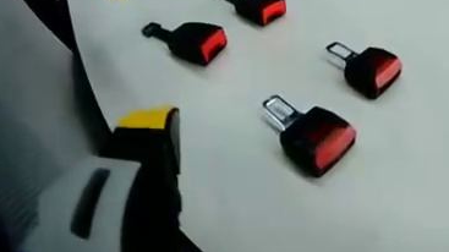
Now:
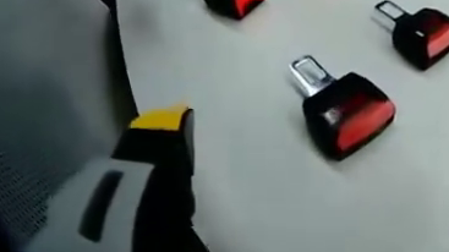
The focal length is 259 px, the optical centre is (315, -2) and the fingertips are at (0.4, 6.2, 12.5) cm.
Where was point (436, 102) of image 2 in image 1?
[387, 125]
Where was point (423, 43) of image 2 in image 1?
[372, 77]
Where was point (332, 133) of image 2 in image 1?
[310, 156]
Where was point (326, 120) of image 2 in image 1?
[301, 147]
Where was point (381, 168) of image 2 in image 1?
[349, 184]
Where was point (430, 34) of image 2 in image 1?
[376, 69]
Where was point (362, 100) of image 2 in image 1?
[328, 128]
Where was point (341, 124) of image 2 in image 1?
[315, 148]
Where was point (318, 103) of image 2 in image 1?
[292, 134]
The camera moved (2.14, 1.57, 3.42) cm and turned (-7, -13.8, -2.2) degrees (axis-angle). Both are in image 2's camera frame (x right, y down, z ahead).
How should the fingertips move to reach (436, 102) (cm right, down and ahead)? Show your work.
In image 1: (387, 125)
Lens distortion: too large to triangulate
Depth ≈ 17.1 cm
Right of the camera ≈ 9.3 cm
Down from the camera ≈ 8.0 cm
From the fingertips = (right, down, depth) − fingertips = (9.3, 8.0, 17.1) − (0.4, 6.2, 12.5) = (8.9, 1.8, 4.6) cm
If I closed now, would that point be between the fingertips? no
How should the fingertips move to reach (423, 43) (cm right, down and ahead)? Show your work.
In image 1: (372, 77)
Lens distortion: too large to triangulate
Depth ≈ 18.9 cm
Right of the camera ≈ 8.6 cm
Down from the camera ≈ 3.6 cm
From the fingertips = (right, down, depth) − fingertips = (8.6, 3.6, 18.9) − (0.4, 6.2, 12.5) = (8.2, -2.6, 6.4) cm
If I closed now, would that point be between the fingertips? no
